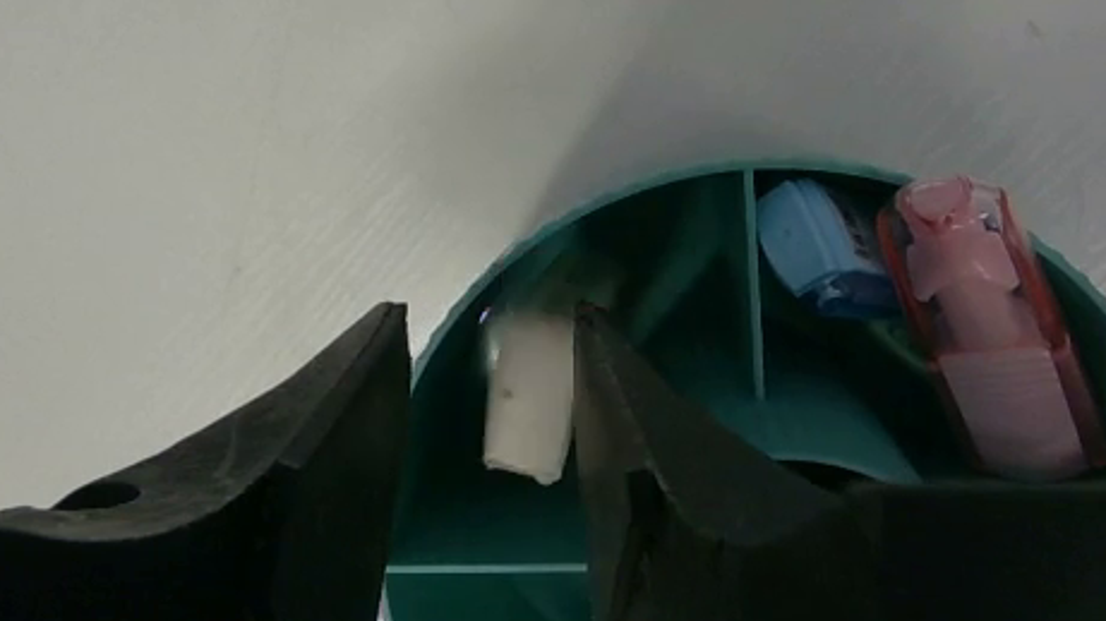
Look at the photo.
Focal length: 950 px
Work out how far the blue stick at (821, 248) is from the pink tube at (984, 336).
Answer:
33 mm.
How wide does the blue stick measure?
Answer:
18 mm.
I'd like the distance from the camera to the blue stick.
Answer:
161 mm.
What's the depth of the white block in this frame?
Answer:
178 mm.
